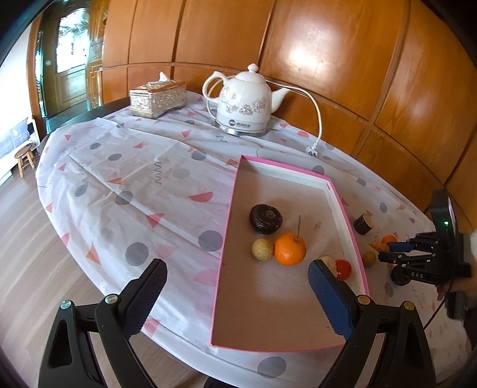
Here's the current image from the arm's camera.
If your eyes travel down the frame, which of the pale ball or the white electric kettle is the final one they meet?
the pale ball
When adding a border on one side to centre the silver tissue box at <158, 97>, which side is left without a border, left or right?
right
